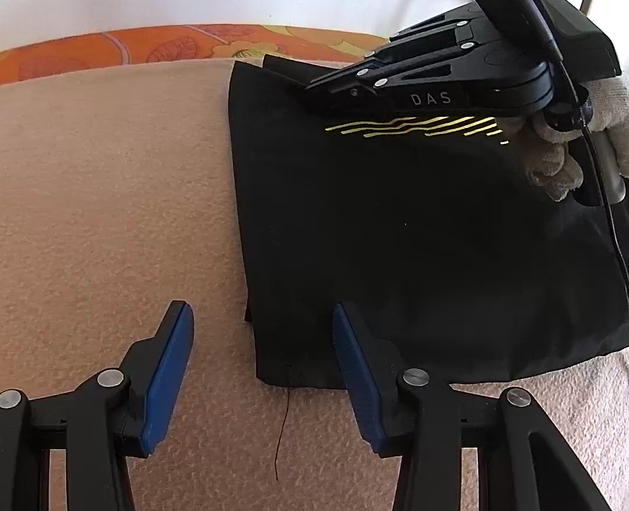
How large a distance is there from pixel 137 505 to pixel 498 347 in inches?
6.20

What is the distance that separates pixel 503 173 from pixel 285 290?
0.169m

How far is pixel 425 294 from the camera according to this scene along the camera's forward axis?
153 millimetres

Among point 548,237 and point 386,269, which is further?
point 548,237

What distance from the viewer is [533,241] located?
183 mm

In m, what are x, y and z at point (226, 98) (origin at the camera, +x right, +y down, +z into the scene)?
(-0.054, -0.099, 0.206)

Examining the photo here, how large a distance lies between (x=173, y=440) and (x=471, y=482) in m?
0.118

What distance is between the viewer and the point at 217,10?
268 mm

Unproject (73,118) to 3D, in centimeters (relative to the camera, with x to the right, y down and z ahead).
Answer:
(-14.5, -8.1, 17.0)

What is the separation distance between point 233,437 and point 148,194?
0.374 feet

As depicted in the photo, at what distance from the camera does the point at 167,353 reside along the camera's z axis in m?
0.094

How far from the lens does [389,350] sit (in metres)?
0.096

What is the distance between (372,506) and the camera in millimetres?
106

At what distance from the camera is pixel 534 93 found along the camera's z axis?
0.109 meters

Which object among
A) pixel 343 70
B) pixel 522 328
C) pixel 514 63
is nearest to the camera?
pixel 514 63

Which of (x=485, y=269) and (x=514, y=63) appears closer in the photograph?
(x=514, y=63)

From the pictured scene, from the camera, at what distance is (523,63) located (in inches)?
4.21

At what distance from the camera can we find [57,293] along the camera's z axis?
11.7 cm

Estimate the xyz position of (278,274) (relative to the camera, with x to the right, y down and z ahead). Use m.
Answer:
(-0.014, 0.008, 0.143)

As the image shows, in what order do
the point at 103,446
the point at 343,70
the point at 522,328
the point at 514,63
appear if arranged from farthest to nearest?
1. the point at 343,70
2. the point at 522,328
3. the point at 514,63
4. the point at 103,446

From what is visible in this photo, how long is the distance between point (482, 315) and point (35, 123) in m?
0.272

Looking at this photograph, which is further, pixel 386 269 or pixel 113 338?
pixel 386 269
